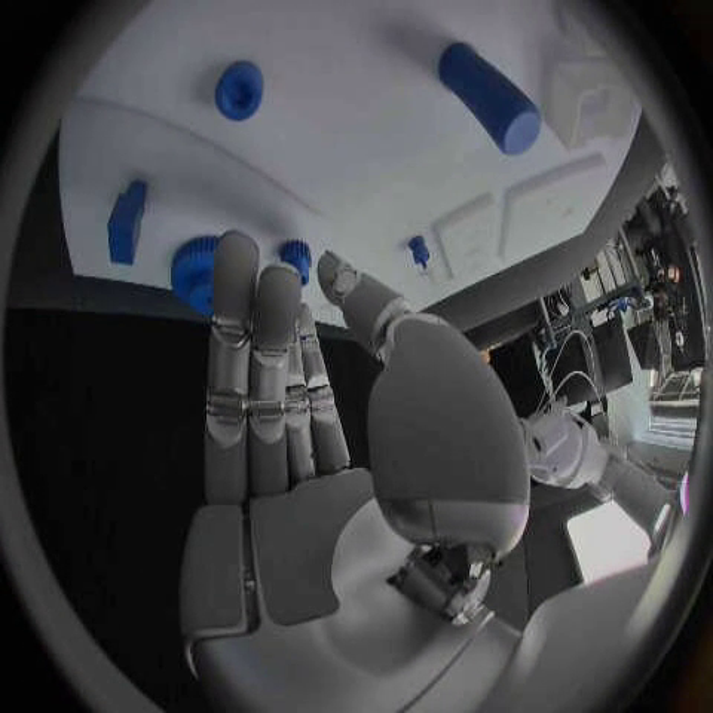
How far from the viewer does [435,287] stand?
241 millimetres

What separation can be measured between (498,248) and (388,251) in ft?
0.432

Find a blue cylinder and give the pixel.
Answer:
(492,97)

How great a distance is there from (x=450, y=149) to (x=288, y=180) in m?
0.087

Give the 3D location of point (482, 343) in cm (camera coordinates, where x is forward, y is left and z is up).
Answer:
(115.8, -86.4, 6.5)

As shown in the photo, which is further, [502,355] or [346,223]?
[502,355]

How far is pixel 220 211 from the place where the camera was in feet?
0.281

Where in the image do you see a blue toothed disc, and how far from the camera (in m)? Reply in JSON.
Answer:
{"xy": [189, 275], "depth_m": 0.100}

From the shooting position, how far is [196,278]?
0.101m

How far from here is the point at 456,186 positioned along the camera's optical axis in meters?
0.103

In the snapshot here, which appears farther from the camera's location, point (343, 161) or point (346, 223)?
point (346, 223)

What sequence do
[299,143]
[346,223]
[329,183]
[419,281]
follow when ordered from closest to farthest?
[299,143] → [329,183] → [346,223] → [419,281]

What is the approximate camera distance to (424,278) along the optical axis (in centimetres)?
21.2

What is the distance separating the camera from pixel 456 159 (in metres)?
0.084

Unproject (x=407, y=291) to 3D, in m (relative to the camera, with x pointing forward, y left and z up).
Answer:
(0.236, -0.070, 0.063)

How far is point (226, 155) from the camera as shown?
6.2cm

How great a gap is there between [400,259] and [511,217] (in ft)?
0.361

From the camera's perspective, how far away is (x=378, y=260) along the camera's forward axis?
6.59 inches

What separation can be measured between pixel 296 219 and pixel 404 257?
0.103 m

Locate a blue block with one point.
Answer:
(127, 219)
